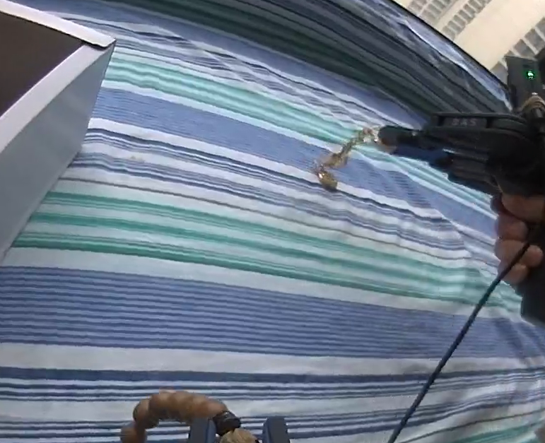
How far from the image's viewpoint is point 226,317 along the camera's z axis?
0.291 m

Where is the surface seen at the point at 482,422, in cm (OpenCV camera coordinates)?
(21.5, 18.6, 36.5)

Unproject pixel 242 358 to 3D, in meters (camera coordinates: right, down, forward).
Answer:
(-0.019, 0.090, 0.278)

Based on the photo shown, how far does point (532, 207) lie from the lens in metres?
0.293

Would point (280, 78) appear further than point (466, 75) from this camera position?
No

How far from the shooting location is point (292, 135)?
0.473 meters

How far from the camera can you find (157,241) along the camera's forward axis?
30.2 cm

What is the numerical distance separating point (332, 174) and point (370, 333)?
17.7cm

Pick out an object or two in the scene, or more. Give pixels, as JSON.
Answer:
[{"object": "wooden bead bracelet", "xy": [179, 436]}]

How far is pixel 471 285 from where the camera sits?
485mm

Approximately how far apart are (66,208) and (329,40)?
0.507 metres

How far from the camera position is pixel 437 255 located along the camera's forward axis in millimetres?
487

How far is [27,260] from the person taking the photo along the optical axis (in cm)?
24.2

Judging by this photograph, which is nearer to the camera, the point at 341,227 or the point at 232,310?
the point at 232,310

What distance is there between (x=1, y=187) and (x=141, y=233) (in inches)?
4.82

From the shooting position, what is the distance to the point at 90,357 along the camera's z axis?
0.743ft

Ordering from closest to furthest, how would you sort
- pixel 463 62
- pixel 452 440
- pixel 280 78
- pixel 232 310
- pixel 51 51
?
1. pixel 51 51
2. pixel 232 310
3. pixel 452 440
4. pixel 280 78
5. pixel 463 62

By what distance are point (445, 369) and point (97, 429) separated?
1.042 feet
